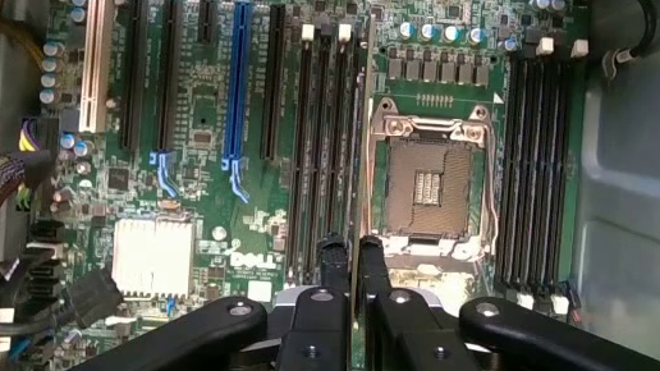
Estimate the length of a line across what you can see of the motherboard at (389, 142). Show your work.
True size ≈ 30.4 cm
Endpoints: (59, 151), (579, 138)
Size in pixels = √((579 - 59)² + (151 - 138)²) = 520 px
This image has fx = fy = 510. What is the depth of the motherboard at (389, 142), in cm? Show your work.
Distance from the camera = focal length · true size / size in pixels = 510 · 30.4 / 520 = 29.8 cm
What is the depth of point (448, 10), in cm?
29.7
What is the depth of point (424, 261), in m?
0.291
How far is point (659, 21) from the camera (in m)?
0.244
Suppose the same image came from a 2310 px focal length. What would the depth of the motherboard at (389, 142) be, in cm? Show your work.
Distance from the camera = focal length · true size / size in pixels = 2310 · 30.4 / 520 = 135.0 cm
